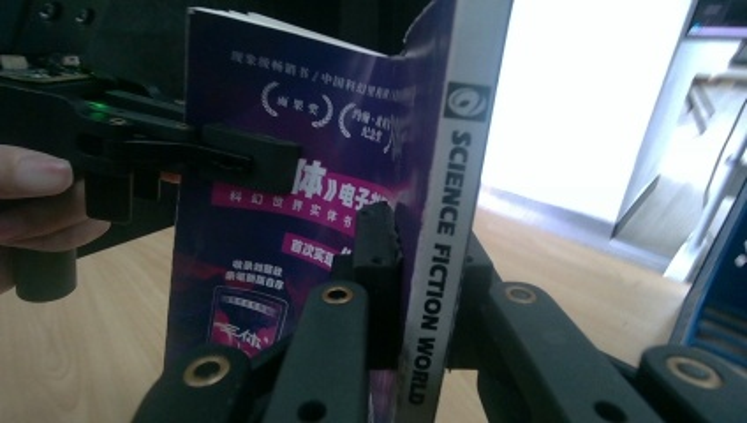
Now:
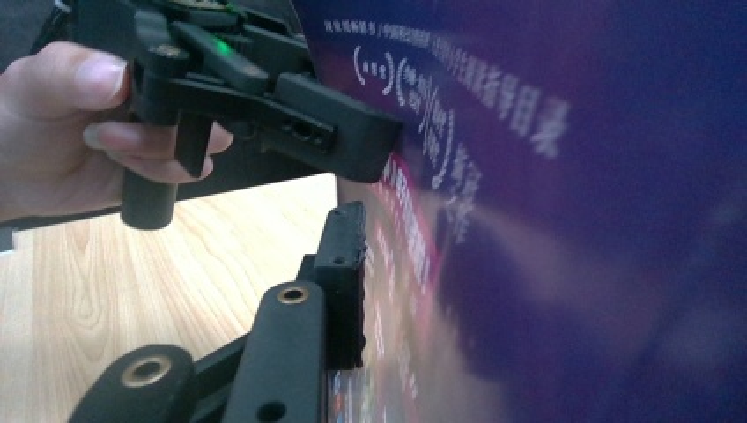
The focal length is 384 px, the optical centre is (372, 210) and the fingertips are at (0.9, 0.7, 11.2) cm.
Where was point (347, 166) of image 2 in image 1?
[266, 183]
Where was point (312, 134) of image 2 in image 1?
[234, 164]
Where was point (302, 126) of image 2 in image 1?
[226, 159]
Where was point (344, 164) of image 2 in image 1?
[263, 182]
